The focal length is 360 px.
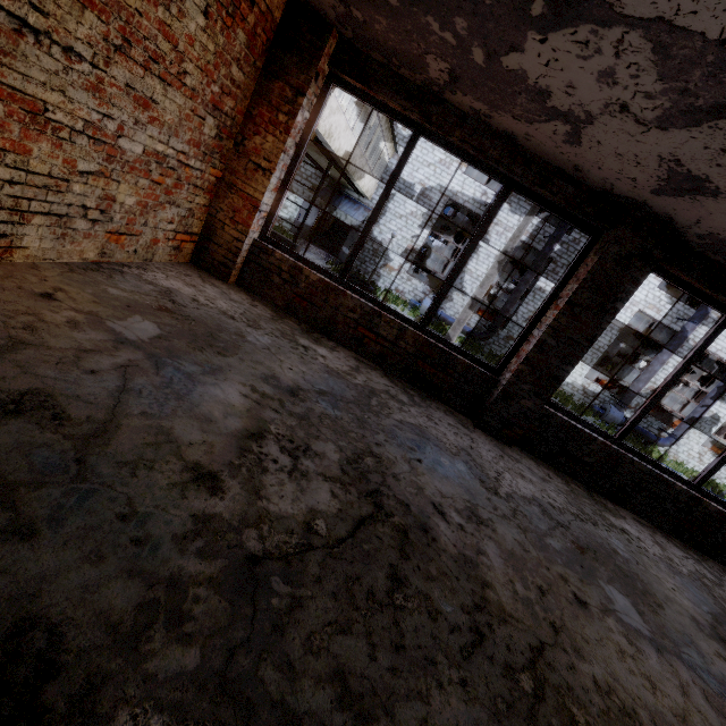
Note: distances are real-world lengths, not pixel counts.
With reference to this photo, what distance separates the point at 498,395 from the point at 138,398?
13.6 ft

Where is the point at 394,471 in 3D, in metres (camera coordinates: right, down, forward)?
(0.25, 0.88, 2.96)

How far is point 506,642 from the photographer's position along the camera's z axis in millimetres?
2000

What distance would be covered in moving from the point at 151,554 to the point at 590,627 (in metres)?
2.82

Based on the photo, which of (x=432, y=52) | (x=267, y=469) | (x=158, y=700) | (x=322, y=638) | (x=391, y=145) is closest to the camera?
(x=158, y=700)

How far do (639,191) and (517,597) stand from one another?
403cm

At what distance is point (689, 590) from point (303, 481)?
14.8 ft

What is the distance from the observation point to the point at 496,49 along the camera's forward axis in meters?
2.91

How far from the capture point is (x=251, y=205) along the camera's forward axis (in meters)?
4.64

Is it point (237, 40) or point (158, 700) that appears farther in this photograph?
point (237, 40)

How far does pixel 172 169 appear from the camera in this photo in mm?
3787

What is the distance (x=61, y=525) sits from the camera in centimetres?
139

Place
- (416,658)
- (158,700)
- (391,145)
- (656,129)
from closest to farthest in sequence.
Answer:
(158,700)
(416,658)
(656,129)
(391,145)

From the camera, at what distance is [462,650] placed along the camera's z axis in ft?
5.95

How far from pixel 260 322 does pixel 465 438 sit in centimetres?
286

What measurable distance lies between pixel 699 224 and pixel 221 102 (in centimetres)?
516

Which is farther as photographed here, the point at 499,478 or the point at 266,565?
the point at 499,478

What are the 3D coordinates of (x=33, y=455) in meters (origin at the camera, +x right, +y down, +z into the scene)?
(-1.43, 0.40, 1.57)

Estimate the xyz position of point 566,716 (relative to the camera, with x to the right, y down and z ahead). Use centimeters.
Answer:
(100, 174, 179)

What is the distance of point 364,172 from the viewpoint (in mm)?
18047

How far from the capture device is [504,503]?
346 cm

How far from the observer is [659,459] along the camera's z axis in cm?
2042

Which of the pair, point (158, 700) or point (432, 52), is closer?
point (158, 700)
